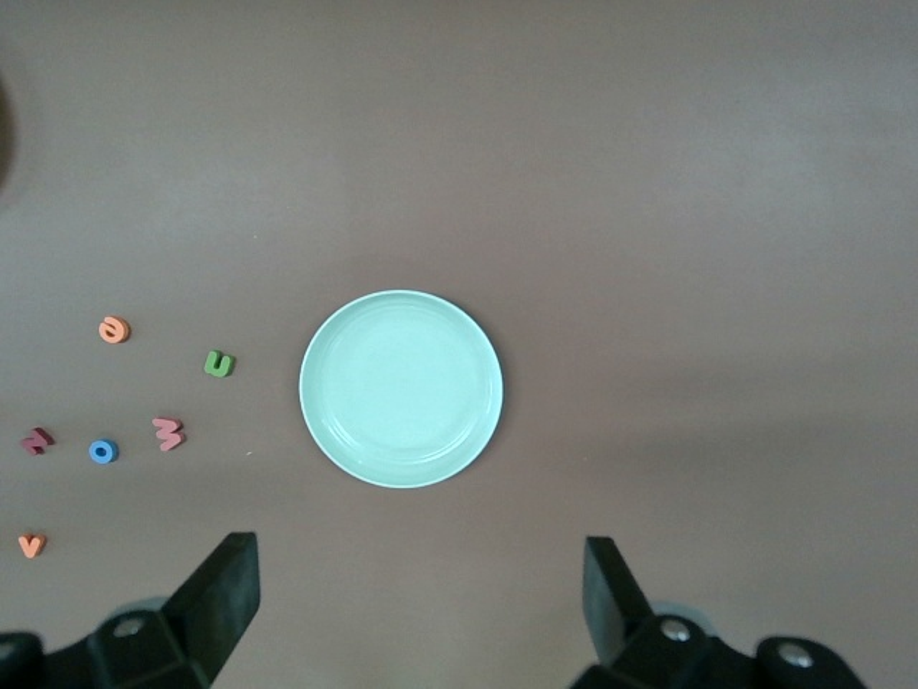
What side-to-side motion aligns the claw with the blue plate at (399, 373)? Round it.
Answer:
Left: 5 cm.
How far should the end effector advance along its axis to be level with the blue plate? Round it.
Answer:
40 cm.
